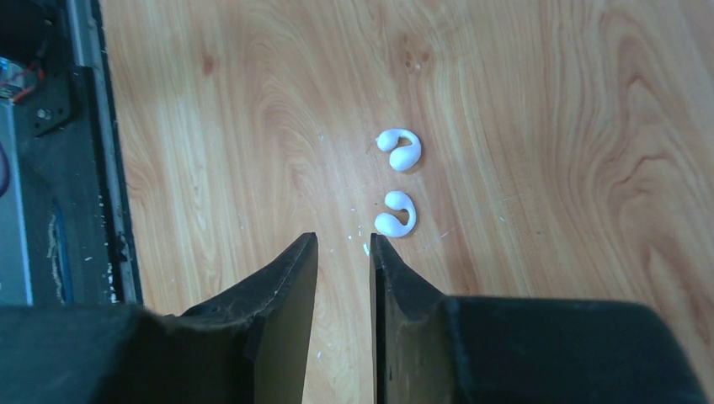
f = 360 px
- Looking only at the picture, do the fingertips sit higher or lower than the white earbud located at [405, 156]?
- lower
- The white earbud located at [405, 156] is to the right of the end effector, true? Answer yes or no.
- yes
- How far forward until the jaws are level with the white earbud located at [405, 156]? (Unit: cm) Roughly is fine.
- roughly 8 cm
